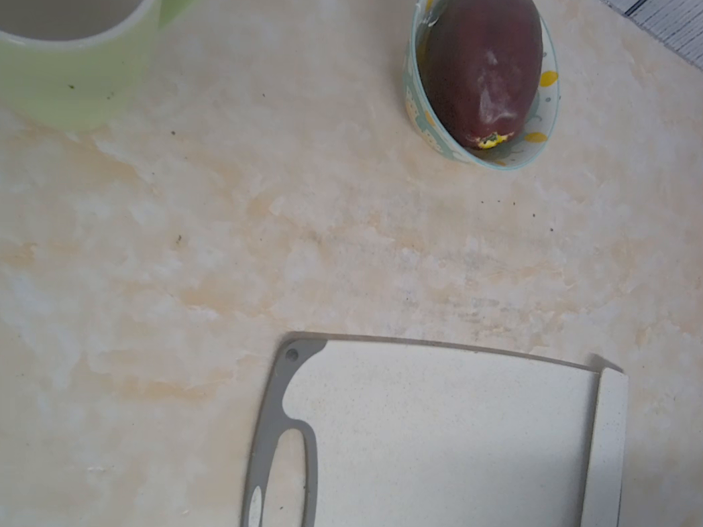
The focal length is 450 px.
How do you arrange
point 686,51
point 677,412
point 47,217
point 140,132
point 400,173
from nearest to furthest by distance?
1. point 47,217
2. point 140,132
3. point 400,173
4. point 677,412
5. point 686,51

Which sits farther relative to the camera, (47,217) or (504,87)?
(504,87)

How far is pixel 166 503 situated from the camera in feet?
0.764

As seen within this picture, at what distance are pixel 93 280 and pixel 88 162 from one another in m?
0.058

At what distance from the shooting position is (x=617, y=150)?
444 millimetres

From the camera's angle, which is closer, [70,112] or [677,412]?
[70,112]

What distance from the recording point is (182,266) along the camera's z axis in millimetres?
248

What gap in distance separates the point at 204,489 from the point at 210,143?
18.6 cm

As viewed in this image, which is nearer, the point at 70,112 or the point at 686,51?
the point at 70,112

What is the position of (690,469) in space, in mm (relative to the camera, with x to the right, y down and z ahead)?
(347, 200, 470)

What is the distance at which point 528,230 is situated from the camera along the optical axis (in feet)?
1.252

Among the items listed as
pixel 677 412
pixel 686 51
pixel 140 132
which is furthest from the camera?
pixel 686 51

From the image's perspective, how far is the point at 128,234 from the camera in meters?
0.237

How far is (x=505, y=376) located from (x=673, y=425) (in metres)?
0.238

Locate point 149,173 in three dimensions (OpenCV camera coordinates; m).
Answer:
(-0.111, -0.045, 0.245)

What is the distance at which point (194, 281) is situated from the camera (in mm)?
251

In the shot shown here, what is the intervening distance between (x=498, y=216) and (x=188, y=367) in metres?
0.255

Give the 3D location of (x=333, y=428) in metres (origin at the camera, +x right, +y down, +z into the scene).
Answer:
(-0.012, 0.101, 0.283)

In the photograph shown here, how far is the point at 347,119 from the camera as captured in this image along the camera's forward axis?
1.008ft

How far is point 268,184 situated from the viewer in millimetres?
277

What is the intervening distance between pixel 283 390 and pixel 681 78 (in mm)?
509

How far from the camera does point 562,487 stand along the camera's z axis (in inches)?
14.90

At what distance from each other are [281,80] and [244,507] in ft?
0.799
